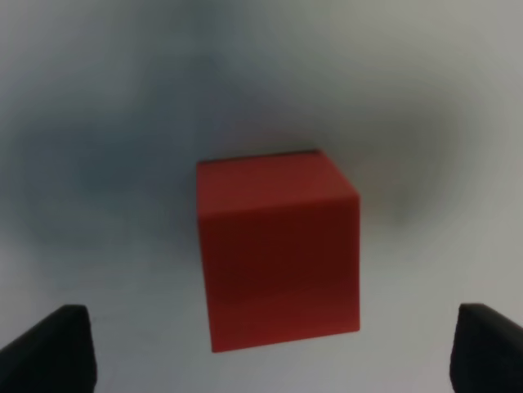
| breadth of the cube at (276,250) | 4cm |
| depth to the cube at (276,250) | 12cm |
